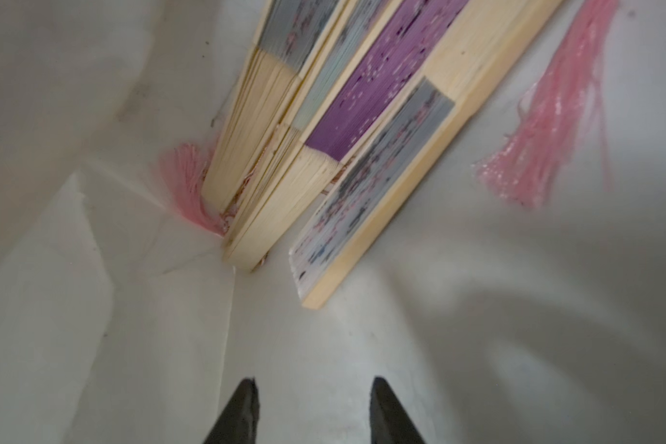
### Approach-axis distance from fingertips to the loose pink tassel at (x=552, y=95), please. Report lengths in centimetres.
3.8 cm

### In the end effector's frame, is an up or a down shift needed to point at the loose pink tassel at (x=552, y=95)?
up

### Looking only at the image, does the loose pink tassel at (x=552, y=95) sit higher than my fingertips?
yes

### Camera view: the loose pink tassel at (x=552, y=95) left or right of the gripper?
right

